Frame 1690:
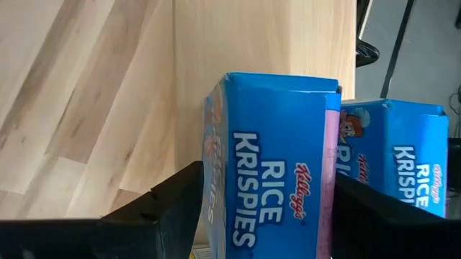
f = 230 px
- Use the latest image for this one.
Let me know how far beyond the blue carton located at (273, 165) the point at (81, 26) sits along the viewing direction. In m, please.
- That's about 0.202 m.
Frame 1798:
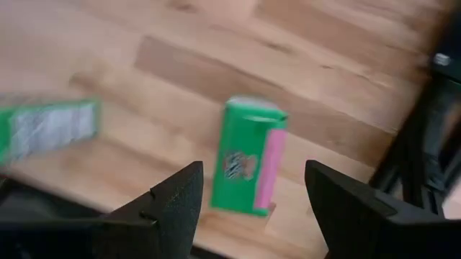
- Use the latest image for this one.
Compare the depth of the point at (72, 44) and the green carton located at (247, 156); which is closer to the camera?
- It looks like the green carton located at (247, 156) is nearer.
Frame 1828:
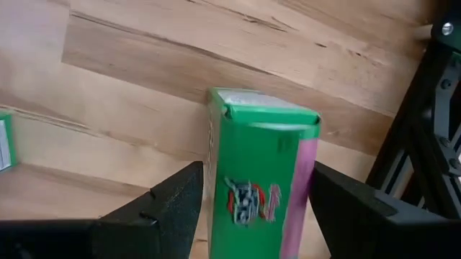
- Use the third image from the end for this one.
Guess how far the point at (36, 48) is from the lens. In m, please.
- Roughly 0.257 m.
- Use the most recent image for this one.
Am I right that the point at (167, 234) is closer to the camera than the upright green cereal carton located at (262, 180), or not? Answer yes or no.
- Yes
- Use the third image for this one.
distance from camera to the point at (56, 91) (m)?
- Looks like 0.181 m.
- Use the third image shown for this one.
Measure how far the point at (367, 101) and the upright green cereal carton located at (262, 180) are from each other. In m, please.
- I get 0.189 m.
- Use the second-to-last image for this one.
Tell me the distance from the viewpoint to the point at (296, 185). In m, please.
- I'd estimate 0.283 m.
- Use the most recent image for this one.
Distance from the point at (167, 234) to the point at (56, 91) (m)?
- ~0.178 m
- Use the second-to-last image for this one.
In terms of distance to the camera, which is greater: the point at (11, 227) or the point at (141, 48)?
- It's the point at (141, 48).
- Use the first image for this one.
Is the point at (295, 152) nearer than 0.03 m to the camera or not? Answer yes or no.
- No
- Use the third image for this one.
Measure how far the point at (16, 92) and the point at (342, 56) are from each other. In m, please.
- Best guess: 0.270 m.
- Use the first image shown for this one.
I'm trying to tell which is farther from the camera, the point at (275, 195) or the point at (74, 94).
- The point at (74, 94) is further away.
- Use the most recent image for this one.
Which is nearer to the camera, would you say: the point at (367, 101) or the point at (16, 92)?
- I'd say the point at (16, 92).
